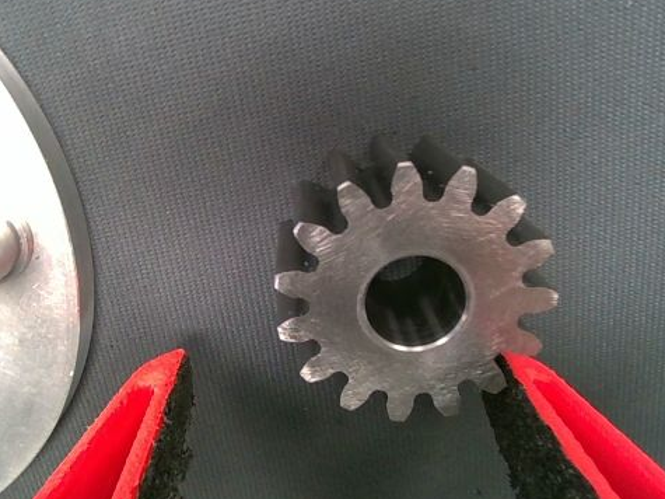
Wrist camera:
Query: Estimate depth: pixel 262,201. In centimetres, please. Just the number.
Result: 9.7
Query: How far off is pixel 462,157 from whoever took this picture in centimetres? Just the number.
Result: 9.6
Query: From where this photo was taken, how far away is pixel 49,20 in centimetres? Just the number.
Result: 8.3
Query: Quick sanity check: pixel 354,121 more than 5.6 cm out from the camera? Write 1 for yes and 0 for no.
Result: 1
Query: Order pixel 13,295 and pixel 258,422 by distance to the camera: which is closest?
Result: pixel 13,295
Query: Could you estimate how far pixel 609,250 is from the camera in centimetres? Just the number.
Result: 10.5
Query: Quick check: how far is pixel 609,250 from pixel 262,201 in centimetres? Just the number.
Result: 6.6
